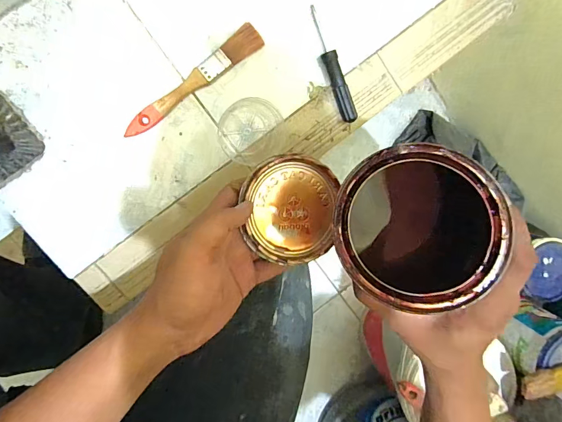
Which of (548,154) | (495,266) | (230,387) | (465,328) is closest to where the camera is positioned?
(495,266)

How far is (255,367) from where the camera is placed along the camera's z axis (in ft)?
1.599

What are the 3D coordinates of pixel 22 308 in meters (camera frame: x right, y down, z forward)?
(-0.308, 0.113, 0.448)

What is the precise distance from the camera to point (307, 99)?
1.370 feet

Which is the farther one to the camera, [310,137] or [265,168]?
[310,137]

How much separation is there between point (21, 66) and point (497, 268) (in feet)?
1.490

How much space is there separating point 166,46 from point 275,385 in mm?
422

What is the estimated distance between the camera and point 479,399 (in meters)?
0.324

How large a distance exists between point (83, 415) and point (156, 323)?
0.075 metres

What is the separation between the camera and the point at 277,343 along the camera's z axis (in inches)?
19.90

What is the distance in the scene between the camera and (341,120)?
428mm

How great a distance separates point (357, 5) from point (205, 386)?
489mm

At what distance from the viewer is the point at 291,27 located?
1.349 feet

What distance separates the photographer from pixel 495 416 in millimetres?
609

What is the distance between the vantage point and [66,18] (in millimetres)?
355

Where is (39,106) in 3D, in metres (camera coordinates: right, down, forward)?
(-0.251, -0.109, 0.370)

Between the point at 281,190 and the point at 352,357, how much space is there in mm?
571

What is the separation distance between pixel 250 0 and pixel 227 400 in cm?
46.7

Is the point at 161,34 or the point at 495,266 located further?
the point at 161,34

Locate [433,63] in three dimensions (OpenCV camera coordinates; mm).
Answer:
(184, -179, 434)

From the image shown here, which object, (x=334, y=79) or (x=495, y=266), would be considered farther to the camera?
(x=334, y=79)

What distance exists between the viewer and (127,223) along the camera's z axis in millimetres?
414

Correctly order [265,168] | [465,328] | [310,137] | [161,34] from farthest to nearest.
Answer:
1. [310,137]
2. [161,34]
3. [265,168]
4. [465,328]
